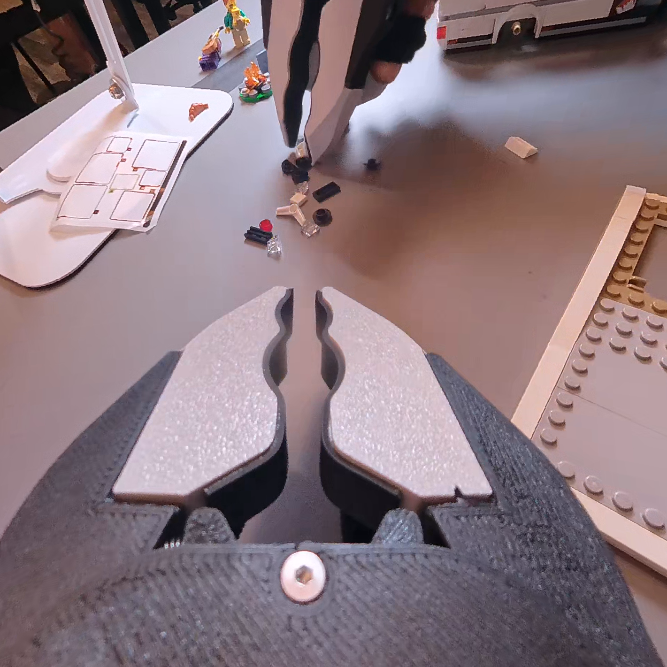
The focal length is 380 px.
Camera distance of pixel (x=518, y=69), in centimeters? 27.1 cm or so.
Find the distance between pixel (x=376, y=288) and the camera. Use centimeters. Around 19.3 cm.
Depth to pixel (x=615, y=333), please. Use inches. I'd estimate 6.4 in.
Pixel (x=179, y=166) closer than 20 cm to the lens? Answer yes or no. No
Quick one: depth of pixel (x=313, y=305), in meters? Depth: 0.193 m.
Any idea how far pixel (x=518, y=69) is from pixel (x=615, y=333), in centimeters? Around 21.7 cm, point to point.
